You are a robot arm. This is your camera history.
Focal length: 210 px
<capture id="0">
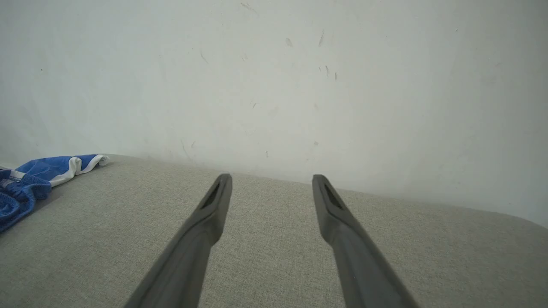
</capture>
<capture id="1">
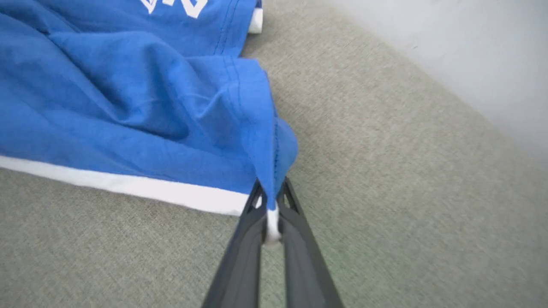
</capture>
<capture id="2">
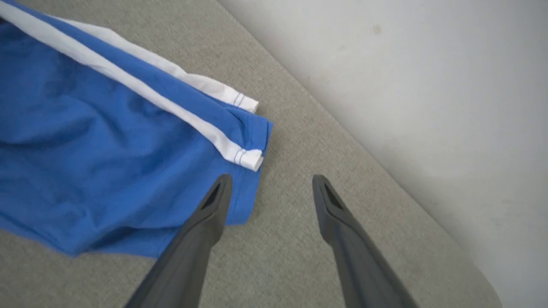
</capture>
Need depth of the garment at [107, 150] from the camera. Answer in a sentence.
The camera's distance to the garment at [107, 150] comes out to 15.6 cm.
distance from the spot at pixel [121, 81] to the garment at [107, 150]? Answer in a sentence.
As the crow flies, the spot at pixel [121, 81] to the garment at [107, 150] is 5.7 cm.
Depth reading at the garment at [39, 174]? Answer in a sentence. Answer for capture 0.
The distance from the camera to the garment at [39, 174] is 38.3 cm.
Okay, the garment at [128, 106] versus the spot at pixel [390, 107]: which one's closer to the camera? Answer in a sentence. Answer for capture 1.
Of the garment at [128, 106] and the spot at pixel [390, 107], nearest the camera position is the garment at [128, 106].
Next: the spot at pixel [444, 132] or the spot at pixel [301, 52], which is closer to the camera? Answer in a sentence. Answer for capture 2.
From the camera's viewpoint, the closer of the spot at pixel [444, 132] and the spot at pixel [301, 52] is the spot at pixel [444, 132].
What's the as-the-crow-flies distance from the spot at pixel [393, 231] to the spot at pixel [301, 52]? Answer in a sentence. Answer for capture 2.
The vector from the spot at pixel [393, 231] to the spot at pixel [301, 52] has a length of 27.3 cm.
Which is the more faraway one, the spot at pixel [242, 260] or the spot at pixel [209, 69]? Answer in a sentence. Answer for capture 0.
Of the spot at pixel [242, 260] and the spot at pixel [209, 69], the more distant from the viewpoint is the spot at pixel [209, 69].
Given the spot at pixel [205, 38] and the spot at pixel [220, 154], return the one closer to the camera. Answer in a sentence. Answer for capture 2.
Of the spot at pixel [205, 38] and the spot at pixel [220, 154], the one in front from the camera's view is the spot at pixel [220, 154].
